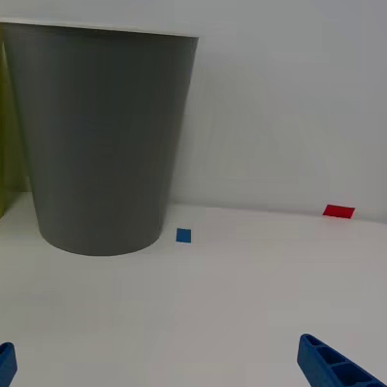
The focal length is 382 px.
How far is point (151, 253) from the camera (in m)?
0.450
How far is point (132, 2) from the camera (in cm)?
45.0
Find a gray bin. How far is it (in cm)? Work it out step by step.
Pixel: (102, 146)
Opposite edges: (81, 254), (99, 29)
Size in pixels = √((99 - 81)² + (254 - 29)²) = 226 px
True size ≈ 22.8 cm
Depth = focal length · true size / size in pixels = 382 · 22.8 / 226 = 38.5 cm
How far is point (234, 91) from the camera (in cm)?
50.3
